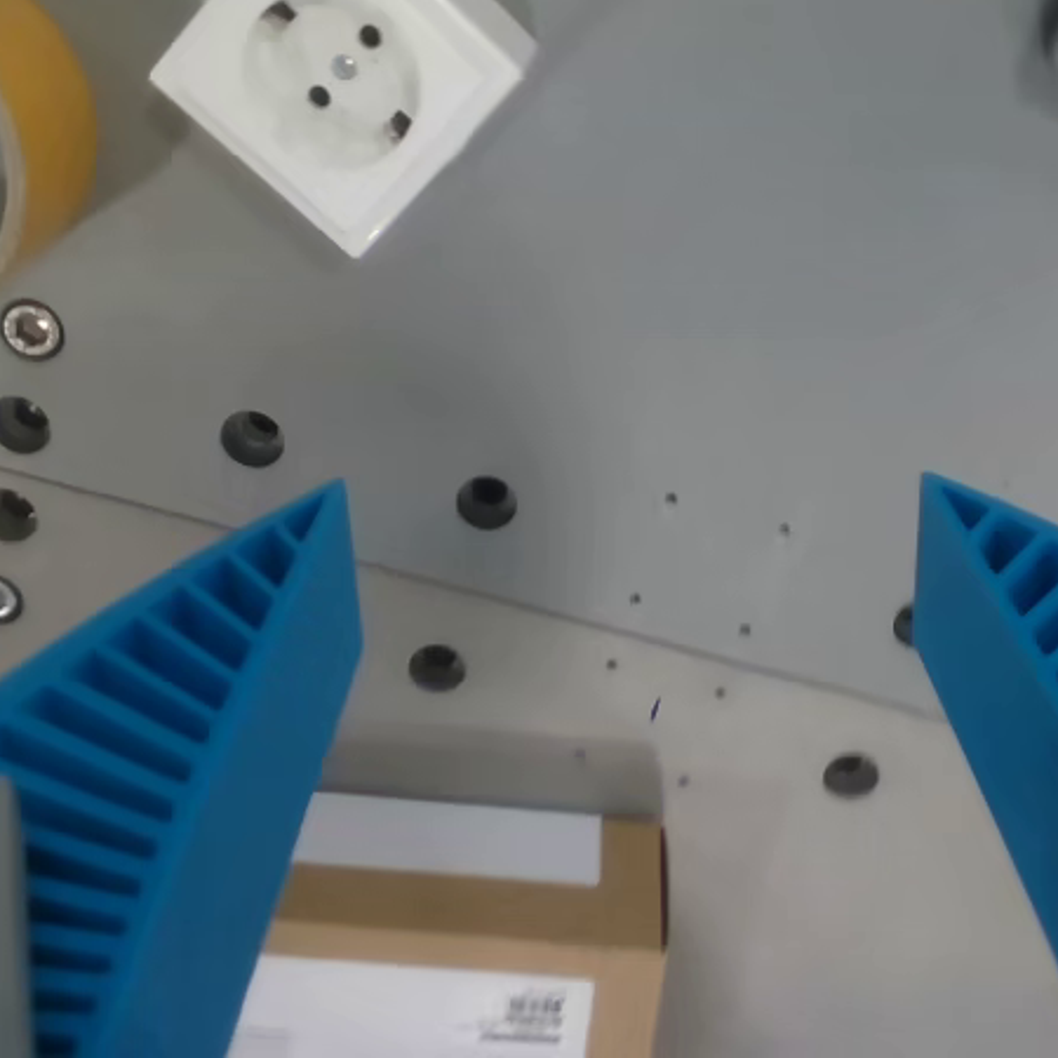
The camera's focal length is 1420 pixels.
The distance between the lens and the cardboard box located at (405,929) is 417 millimetres.
